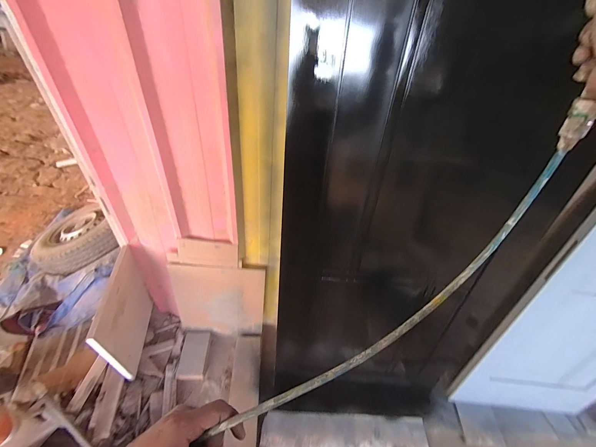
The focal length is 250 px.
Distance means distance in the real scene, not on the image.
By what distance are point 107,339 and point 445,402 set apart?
170.1cm

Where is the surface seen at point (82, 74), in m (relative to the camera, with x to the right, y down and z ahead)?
(-0.634, -0.437, 0.742)

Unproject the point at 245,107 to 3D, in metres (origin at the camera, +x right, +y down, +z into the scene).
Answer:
(-0.163, -0.358, 0.779)

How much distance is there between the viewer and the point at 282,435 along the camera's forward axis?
1.276 meters

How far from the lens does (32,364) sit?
4.443ft

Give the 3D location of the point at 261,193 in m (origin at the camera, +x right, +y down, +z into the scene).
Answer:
(-0.145, -0.119, 0.998)

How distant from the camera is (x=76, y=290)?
1.455m

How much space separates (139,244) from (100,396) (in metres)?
0.790

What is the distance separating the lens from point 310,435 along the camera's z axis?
4.215ft

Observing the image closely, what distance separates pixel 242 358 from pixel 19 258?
181.2 cm

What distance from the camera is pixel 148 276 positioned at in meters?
1.324

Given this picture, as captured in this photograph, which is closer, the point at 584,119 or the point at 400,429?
the point at 584,119

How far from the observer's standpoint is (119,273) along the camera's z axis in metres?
1.118

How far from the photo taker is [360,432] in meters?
1.288

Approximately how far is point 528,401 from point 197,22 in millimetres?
1937

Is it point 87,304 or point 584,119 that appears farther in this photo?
point 87,304

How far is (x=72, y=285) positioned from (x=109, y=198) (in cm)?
79.0

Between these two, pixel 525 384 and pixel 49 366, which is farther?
pixel 49 366

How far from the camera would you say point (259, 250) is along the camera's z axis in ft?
3.953

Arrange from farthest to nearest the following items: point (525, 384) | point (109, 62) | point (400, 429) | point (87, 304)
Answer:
point (87, 304)
point (400, 429)
point (525, 384)
point (109, 62)

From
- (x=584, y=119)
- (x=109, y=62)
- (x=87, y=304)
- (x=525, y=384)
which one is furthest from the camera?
(x=87, y=304)

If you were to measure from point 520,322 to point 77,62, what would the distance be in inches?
76.43

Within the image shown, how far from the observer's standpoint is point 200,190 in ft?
3.321
